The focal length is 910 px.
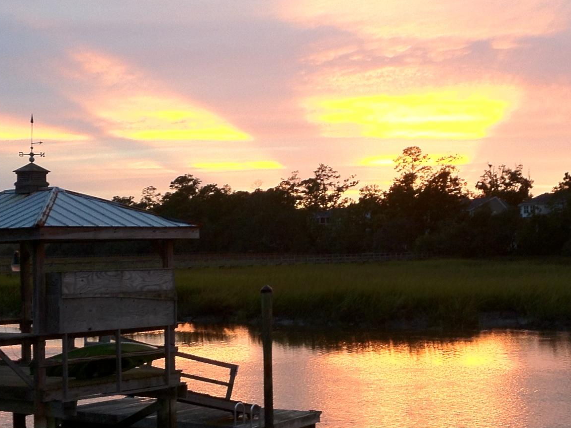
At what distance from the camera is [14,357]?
73.6ft

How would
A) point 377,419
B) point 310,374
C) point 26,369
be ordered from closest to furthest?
point 26,369 → point 377,419 → point 310,374

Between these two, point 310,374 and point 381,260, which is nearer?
point 310,374

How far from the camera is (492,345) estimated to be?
24.6 meters

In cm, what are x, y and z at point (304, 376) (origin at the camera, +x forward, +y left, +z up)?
(1991, -41, -355)

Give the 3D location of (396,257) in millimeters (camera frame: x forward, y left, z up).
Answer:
(77103, -9409, -3679)

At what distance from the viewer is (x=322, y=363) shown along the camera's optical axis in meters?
22.0

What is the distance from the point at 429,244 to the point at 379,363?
2222 inches

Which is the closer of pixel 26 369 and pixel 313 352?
pixel 26 369

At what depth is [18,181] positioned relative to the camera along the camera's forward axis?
1140 centimetres

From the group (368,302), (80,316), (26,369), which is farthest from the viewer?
(368,302)

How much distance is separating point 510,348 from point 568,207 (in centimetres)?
4470

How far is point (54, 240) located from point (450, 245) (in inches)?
2564

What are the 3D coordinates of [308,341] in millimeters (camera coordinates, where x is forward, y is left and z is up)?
(26784, -685, -3745)

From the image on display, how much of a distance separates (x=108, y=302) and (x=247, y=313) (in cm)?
2356

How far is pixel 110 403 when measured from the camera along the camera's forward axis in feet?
47.9

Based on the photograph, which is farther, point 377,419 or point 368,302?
point 368,302

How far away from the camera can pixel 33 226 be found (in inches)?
379

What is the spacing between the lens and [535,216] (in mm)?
67511

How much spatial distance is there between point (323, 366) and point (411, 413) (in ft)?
19.1

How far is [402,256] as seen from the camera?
77645mm

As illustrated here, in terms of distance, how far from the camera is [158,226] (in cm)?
1066

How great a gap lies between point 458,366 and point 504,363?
115cm
